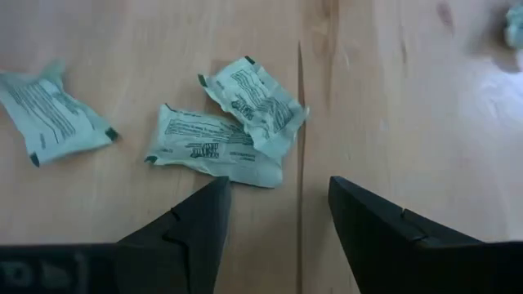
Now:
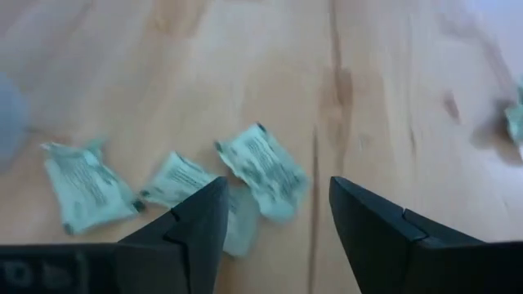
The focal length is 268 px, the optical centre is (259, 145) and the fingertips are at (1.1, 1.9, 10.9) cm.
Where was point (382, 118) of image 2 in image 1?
[371, 28]
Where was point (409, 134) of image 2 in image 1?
[399, 44]
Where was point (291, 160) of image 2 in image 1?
[284, 94]
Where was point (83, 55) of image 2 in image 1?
out of view
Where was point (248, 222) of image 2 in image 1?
[240, 154]
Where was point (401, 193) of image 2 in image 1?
[389, 111]
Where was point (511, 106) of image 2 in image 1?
[512, 8]
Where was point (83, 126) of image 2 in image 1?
[35, 53]
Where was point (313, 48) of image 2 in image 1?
out of view
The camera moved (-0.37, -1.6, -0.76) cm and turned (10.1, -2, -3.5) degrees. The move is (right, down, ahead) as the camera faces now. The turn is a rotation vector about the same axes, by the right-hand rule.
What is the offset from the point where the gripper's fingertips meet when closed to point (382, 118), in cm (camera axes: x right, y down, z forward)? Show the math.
Match in image 1: (371, 28)
Lens distortion: small
Without the rotation = (371, 28) rotated by (-10.1, 2, 3.5) degrees = (381, 86)
Disparity in y = 86 − 118 = -32 px
Pixels from centre = 86 − 145 = -59 px
Depth = (focal length × move down − pixels from centre × move ahead) ÷ disparity = (268 × (-1.6) − (-59) × (-0.76)) ÷ (-32) = (-428.8 − 44.84) ÷ (-32) = -473.64 ÷ (-32) = 14.8 cm
Right of the camera ≈ 6.9 cm
Down from the camera ≈ -1.6 cm
From the fingertips = (right, down, depth) − fingertips = (6.9, -1.6, 14.8) − (1.1, 1.9, 10.9) = (5.8, -3.5, 3.9) cm
Between the fingers? no
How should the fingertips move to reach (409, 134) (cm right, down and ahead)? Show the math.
Match in image 1: (399, 44)
Lens distortion: small
Without the rotation = (399, 44) rotated by (-10.1, 2, 3.5) degrees = (409, 102)
Disparity in y = 102 − 134 = -32 px
Pixels from centre = 102 − 145 = -43 px
Depth = (focal length × move down − pixels from centre × move ahead) ÷ disparity = (268 × (-1.6) − (-43) × (-0.76)) ÷ (-32) = (-428.8 − 32.68) ÷ (-32) = -461.48 ÷ (-32) = 14.4 cm
Right of the camera = (x − centre x) × depth ÷ focal length = (409 − 259) × 14.4 ÷ 268 = 8.1 cm
Down from the camera = (y − centre y) × depth ÷ focal length = (134 − 145) × 14.4 ÷ 268 = -0.6 cm
From the fingertips = (right, down, depth) − fingertips = (8.1, -0.6, 14.4) − (1.1, 1.9, 10.9) = (7.0, -2.5, 3.5) cm
Between the fingers? no
